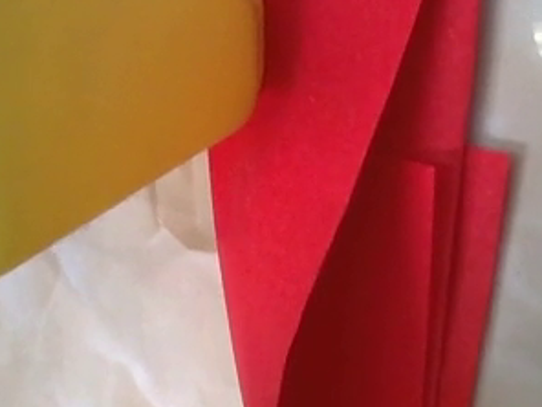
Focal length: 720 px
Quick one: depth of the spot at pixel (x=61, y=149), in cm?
6.6 cm.

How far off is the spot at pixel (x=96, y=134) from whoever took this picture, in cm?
6.8 cm.

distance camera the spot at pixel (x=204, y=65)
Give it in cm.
7.6 cm.

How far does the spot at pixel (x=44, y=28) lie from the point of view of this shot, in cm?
6.1 cm.

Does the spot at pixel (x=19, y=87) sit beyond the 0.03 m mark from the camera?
Yes.

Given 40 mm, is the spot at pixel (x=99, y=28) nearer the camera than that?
No.

